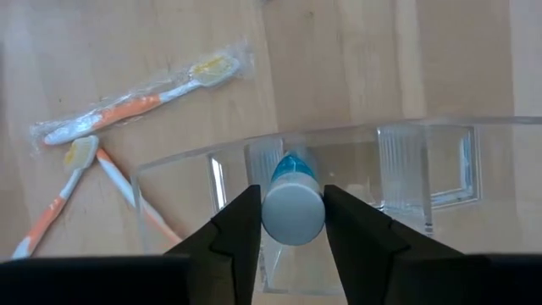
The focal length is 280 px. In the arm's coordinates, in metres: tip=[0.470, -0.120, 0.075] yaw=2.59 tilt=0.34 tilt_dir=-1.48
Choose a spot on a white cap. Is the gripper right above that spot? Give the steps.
White cap: at (293, 211)
Where the gripper would land: (296, 197)
Gap right in the image: about 0.002 m
Gap up in the image: about 0.000 m
Image right, in the arm's axes = (cos(yaw), sin(yaw)) = (cos(2.59), sin(2.59)) = (-0.852, 0.524)
Image up, in the arm's axes = (-sin(yaw), cos(yaw)) = (-0.524, -0.852)
Move = gap right * image right + gap up * image up = 0.002 * (-0.852, 0.524) + 0.000 * (-0.524, -0.852) = (-0.002, 0.001) m
New position = tip + move = (0.470, -0.120) + (-0.002, 0.001) = (0.468, -0.119) m
Length of the move = sqrt((-0.002)^2 + 0.001^2) = 0.002 m
Lined up (within 0.02 m)? 0.002 < 0.02, so yes
